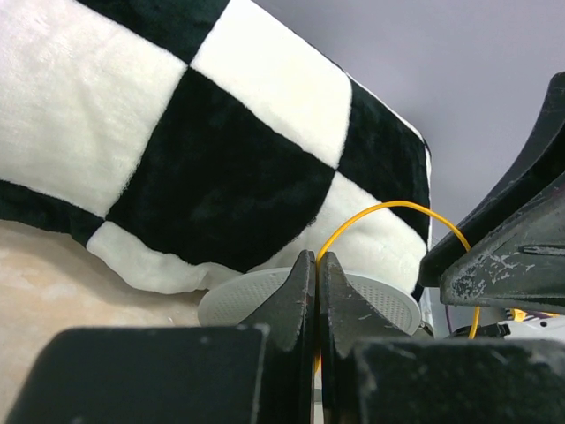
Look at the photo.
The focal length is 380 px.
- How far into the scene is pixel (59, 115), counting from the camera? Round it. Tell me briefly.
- Roughly 27 cm from the viewpoint.
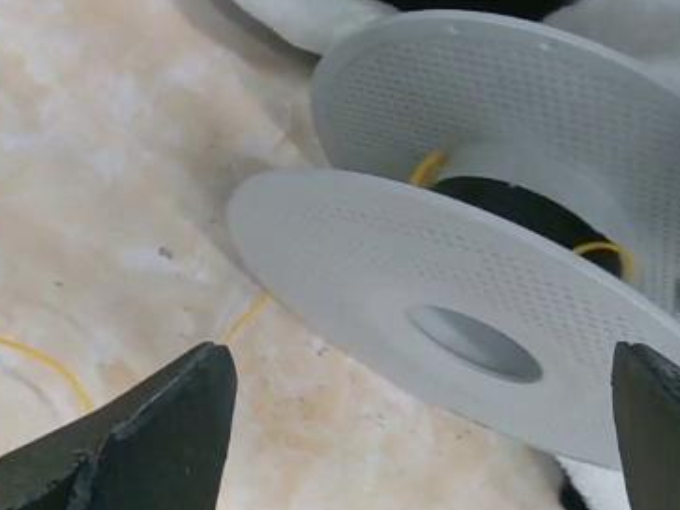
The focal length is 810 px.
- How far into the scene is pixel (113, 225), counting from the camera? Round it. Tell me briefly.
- Roughly 36 cm from the viewpoint.
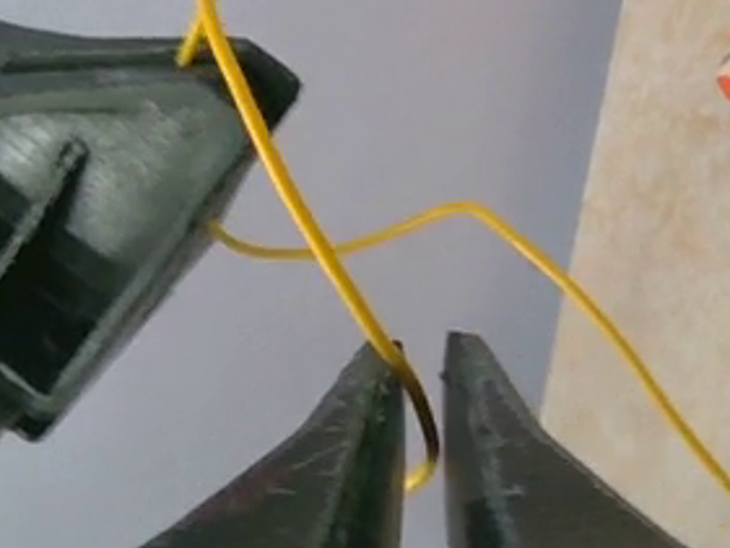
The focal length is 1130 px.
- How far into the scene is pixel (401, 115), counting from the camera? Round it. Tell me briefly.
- Roughly 79 cm from the viewpoint.
